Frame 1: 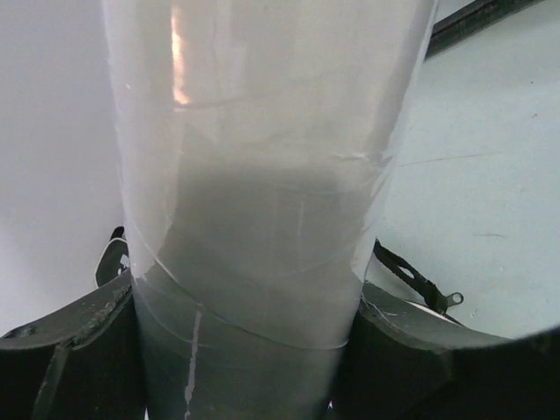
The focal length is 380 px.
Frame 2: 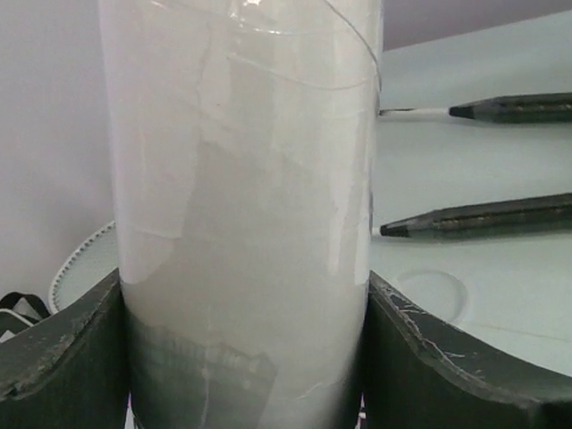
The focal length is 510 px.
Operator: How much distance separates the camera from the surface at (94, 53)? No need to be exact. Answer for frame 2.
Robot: roughly 751 millimetres
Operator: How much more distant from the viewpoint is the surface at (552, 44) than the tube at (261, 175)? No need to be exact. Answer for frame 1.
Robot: roughly 276 millimetres
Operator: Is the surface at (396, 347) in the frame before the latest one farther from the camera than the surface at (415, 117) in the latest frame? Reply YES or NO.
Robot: NO
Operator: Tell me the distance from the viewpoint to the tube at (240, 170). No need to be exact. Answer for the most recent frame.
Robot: roughly 86 millimetres
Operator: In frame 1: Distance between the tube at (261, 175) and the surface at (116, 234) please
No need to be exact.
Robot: roughly 694 millimetres
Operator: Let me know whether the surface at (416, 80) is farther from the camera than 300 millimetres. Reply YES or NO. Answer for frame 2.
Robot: YES
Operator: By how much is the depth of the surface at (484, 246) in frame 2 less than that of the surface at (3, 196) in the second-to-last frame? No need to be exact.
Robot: 172 millimetres
